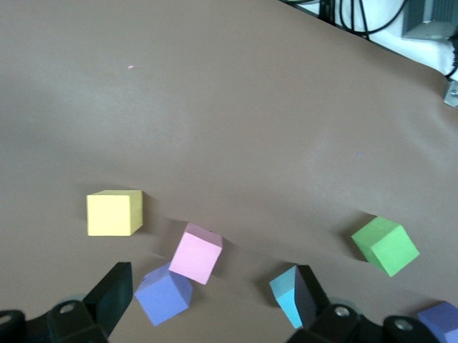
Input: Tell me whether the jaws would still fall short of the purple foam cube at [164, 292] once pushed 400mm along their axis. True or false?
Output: false
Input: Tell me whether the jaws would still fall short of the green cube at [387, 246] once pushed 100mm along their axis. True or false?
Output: true
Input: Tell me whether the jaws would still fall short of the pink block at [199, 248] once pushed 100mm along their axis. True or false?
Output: true
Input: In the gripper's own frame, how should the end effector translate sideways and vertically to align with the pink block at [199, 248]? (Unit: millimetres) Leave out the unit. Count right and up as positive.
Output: (-37, -69)
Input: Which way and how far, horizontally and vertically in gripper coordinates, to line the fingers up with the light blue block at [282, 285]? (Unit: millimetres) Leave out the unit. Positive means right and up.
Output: (93, -142)
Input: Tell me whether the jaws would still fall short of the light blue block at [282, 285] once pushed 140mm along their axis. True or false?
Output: true
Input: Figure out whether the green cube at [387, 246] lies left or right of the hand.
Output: right
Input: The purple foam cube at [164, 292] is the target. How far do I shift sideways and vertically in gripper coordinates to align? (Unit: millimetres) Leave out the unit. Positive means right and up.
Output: (-88, -134)
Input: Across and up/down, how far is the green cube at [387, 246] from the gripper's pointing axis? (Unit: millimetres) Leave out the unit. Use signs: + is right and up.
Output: (252, -73)
